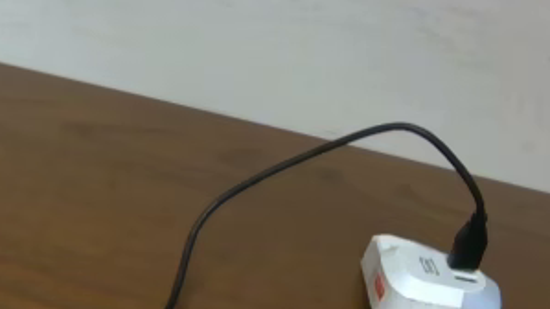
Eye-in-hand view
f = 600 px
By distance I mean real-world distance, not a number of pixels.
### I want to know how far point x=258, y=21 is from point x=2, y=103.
24.2 centimeters

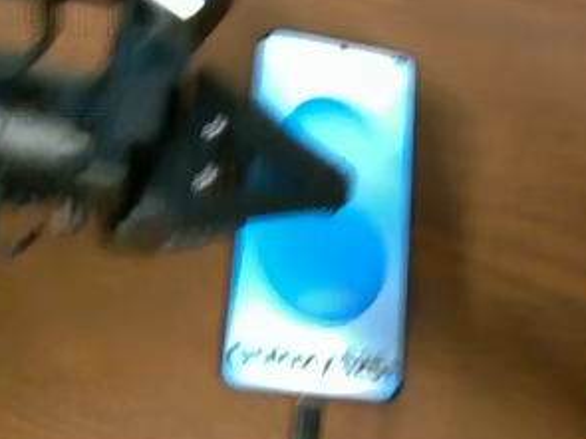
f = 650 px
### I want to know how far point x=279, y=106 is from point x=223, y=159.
5.0 centimeters

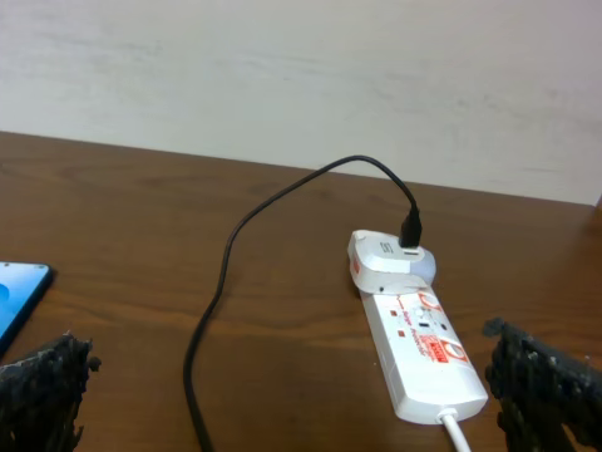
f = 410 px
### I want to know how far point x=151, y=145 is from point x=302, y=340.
39.6 centimeters

